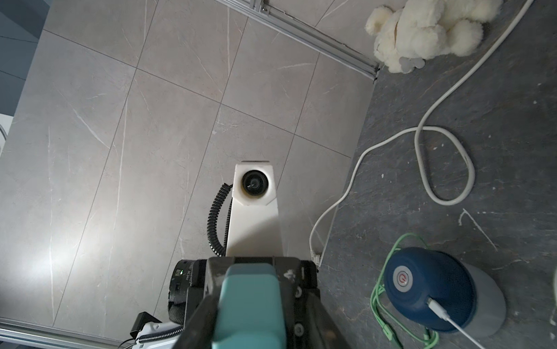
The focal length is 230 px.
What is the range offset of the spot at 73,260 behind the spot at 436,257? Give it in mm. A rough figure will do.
Roughly 311 millimetres farther from the camera.
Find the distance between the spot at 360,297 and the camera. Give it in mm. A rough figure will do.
Approximately 511 millimetres.
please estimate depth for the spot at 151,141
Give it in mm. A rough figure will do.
Estimated at 648 millimetres.
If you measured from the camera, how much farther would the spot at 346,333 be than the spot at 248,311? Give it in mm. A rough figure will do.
About 441 millimetres further away.
